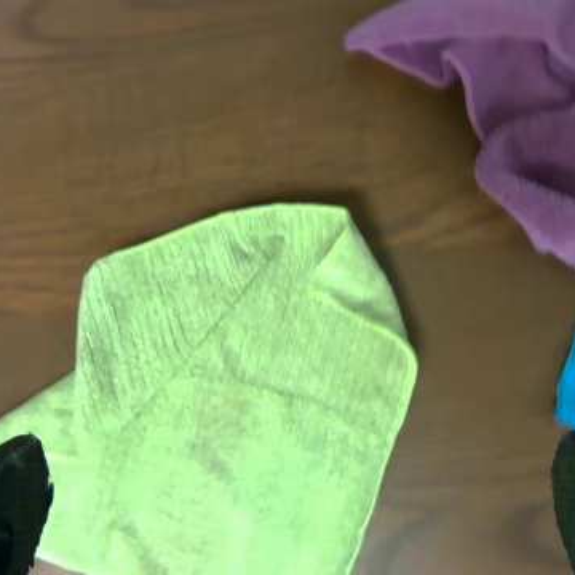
How far must the end effector move forward until its tips are level with the cloth at [218, 424] in cm? Roughly is fine.
=> 22 centimetres
do i go right to grab the cloth at [218, 424]?
=> Nope
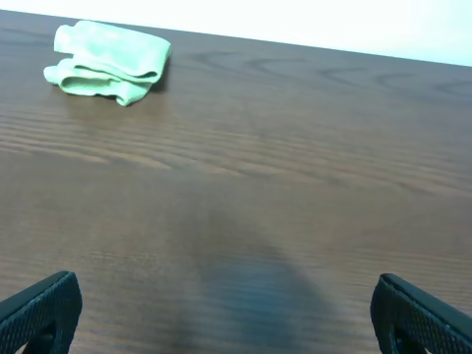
How far must the end effector move forward until its tips are level with the cloth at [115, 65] in cm? Roughly is fine.
=> 32 centimetres
do i go right to grab the cloth?
=> Nope
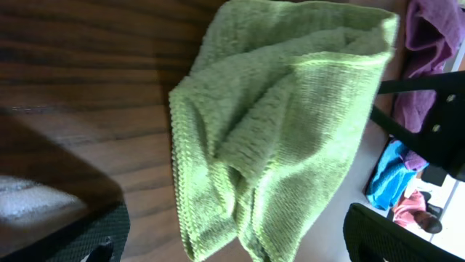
do i go right to grab the cloth at [272, 99]?
=> Yep
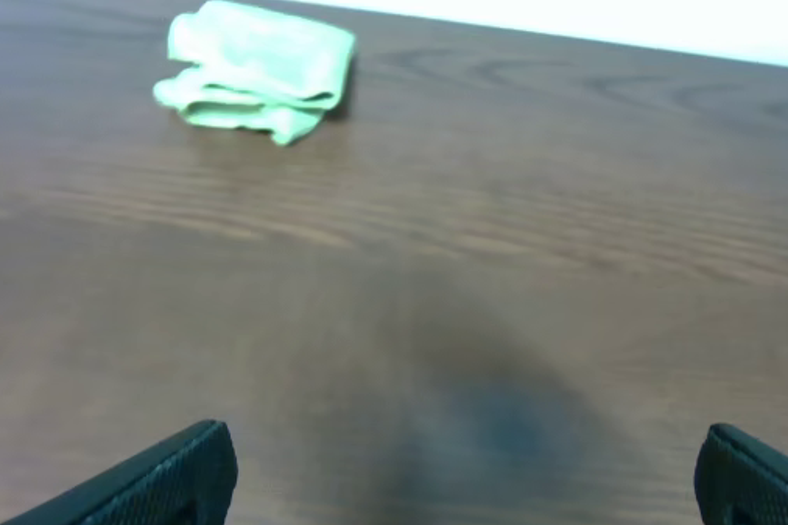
do i go right to grab the cloth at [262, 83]?
=> Nope
